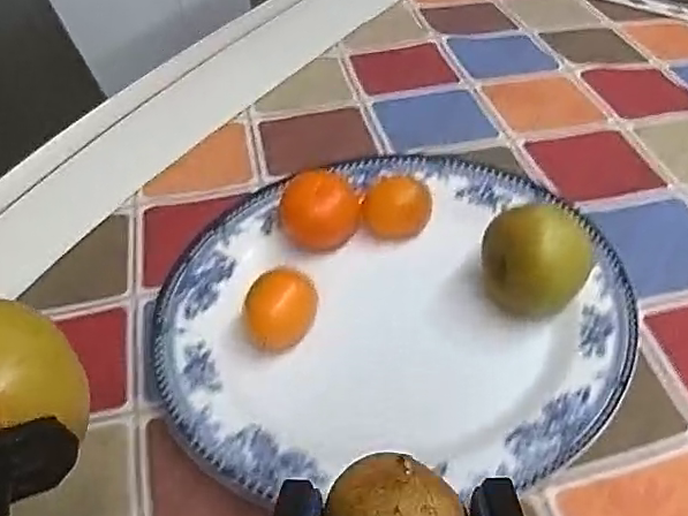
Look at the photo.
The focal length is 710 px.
the green apple at (535, 248) width (real):
4.8 cm
the green apple at (535, 248) observed depth:
29.0 cm
the blue-and-white plate depth:
30.3 cm
